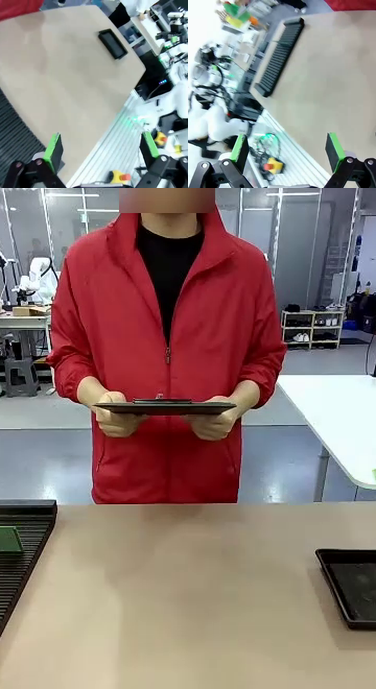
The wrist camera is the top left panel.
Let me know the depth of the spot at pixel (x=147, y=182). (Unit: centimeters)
7.3 centimeters.
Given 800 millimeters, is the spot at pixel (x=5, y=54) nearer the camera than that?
Yes.
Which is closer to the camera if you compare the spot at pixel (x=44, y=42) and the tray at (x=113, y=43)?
The spot at pixel (x=44, y=42).
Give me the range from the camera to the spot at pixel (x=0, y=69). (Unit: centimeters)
36.6 centimeters.
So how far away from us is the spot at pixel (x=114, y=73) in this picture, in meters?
0.705 meters.
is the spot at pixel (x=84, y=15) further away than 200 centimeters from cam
No.
